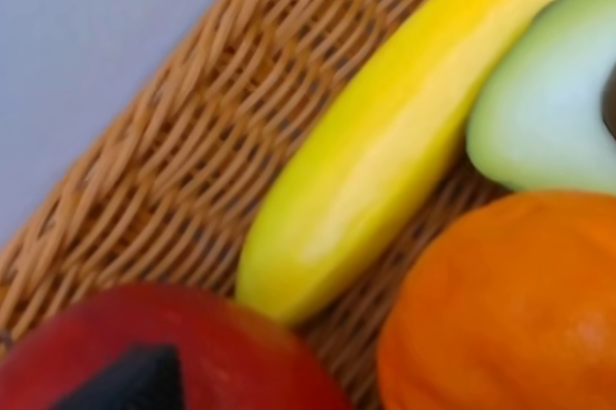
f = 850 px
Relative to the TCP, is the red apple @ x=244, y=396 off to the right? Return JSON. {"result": false}
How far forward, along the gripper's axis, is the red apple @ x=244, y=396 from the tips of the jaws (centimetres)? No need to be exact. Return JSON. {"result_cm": 2}
